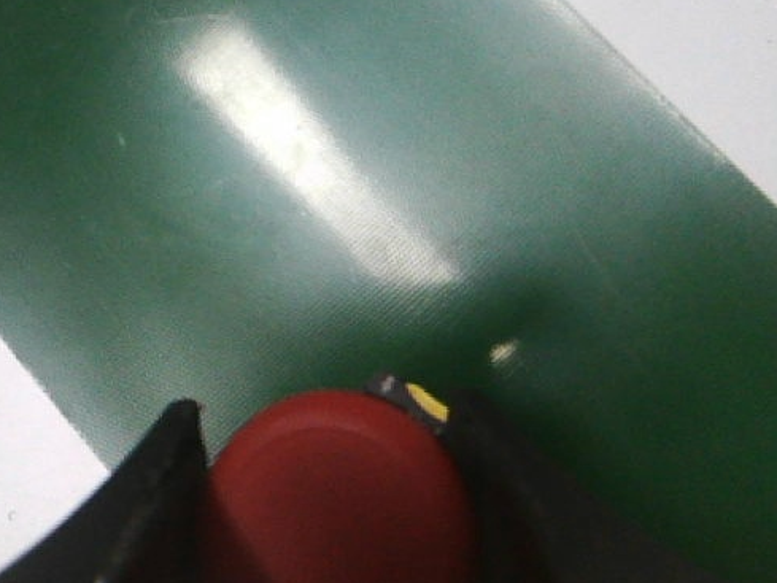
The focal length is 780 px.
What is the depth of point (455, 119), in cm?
17.6
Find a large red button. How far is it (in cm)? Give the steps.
Location: (339, 539)
Edge pixels: (204, 517), (472, 517)
Size in the image = 472 − 204 = 268 px
Real size ≈ 3.3 cm
Distance = focal length × real size ÷ size in the image = 780 × 3.3 ÷ 268 = 9.6 cm
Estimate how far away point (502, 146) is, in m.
0.174
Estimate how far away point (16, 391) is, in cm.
25.9
